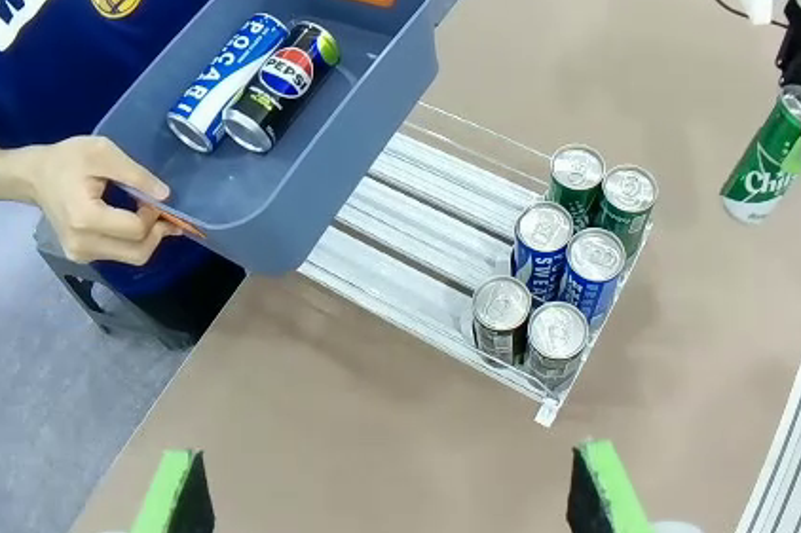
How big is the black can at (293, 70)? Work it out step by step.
Physical span ~ 12.8 cm
Edge pixels: (237, 143), (326, 29)
Apparent span = sqrt((326 - 237)**2 + (143 - 29)**2) = 145 px
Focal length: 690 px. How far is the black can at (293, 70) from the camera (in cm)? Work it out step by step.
Depth = focal length * physical span / apparent span = 690 * 12.8 / 145 = 60.9 cm
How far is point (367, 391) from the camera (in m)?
0.70
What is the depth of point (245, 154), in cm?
58.7
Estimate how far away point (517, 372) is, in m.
0.66
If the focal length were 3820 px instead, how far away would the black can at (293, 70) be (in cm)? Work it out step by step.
Depth = focal length * physical span / apparent span = 3820 * 12.8 / 145 = 337.2 cm
